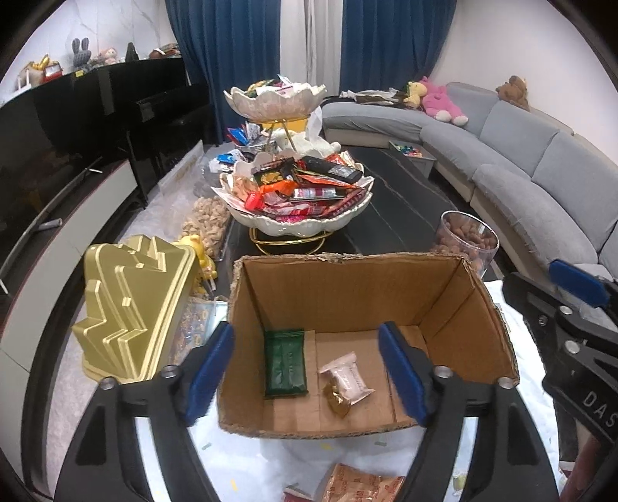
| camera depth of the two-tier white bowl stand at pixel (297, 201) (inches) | 14 |
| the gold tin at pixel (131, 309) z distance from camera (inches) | 7 |
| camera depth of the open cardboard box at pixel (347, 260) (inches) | 8 |
